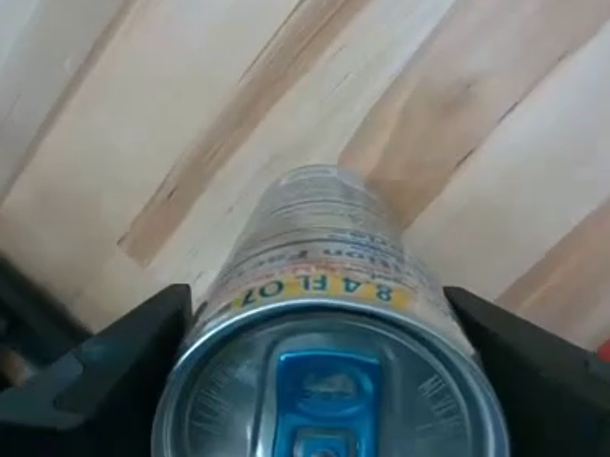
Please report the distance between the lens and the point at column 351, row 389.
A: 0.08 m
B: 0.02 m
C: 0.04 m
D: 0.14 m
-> A
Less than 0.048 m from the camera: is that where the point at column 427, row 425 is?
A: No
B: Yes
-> A
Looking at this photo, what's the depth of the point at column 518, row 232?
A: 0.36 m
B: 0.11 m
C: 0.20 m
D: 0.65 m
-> C
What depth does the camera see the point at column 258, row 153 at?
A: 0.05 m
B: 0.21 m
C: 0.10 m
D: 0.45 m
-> B
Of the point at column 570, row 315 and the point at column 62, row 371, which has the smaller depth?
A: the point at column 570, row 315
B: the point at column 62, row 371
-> B
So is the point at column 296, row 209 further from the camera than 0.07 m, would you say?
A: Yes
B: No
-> A
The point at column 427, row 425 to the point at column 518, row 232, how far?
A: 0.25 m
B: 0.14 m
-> B
